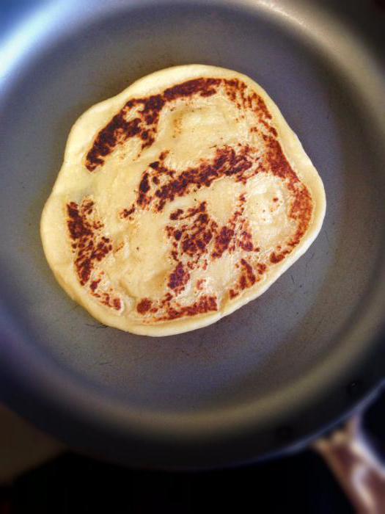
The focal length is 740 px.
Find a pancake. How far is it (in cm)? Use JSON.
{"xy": [180, 201], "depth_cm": 44.1}
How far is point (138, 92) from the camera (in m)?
0.46
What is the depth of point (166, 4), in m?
0.50
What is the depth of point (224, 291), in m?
0.44
